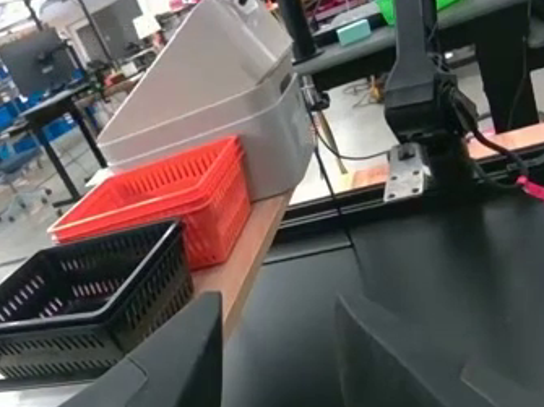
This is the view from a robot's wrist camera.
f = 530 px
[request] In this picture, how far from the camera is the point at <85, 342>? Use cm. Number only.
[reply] 31.0
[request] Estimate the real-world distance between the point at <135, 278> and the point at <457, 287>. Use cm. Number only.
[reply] 33.3
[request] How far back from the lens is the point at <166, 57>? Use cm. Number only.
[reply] 45.9
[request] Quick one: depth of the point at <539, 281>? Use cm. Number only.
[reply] 48.5
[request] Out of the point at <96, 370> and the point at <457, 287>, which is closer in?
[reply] point at <96, 370>
